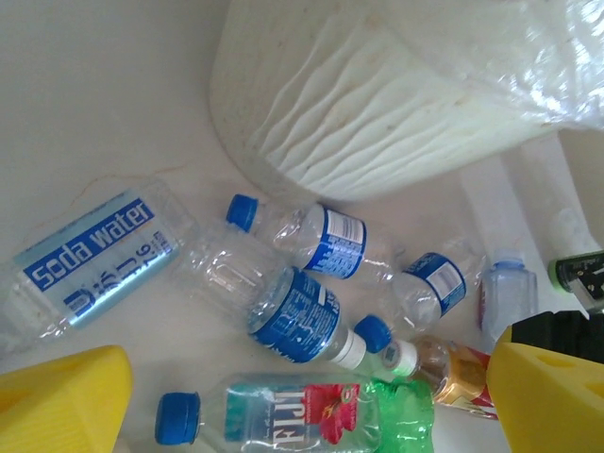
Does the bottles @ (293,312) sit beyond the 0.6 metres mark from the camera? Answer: No
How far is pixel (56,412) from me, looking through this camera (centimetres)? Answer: Pixel (56,412) sits about 6.9 centimetres away.
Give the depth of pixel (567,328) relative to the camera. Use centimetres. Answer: Pixel (567,328) sits about 33.1 centimetres away.
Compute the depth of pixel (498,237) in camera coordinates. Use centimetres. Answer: Depth: 48.6 centimetres.
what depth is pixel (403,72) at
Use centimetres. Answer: Pixel (403,72) sits about 16.7 centimetres away.
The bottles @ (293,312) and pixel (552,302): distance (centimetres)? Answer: Around 42.8 centimetres.
